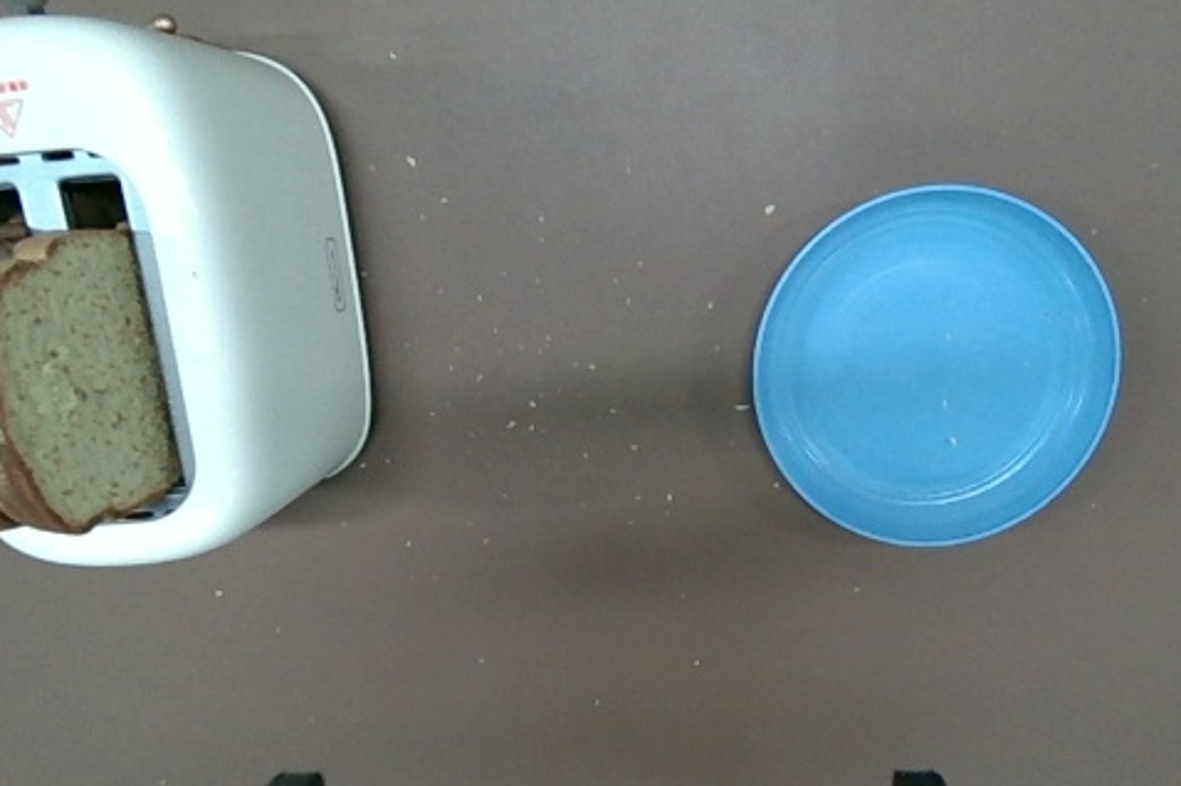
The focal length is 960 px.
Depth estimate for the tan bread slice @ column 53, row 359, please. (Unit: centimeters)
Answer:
33.9
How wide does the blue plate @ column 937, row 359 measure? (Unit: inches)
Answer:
7.8
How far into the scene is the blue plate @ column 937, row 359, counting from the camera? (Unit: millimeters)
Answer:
535
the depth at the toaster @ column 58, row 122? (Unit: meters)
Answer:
0.362
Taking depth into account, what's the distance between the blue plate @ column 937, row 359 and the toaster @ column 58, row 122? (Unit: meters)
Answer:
0.427
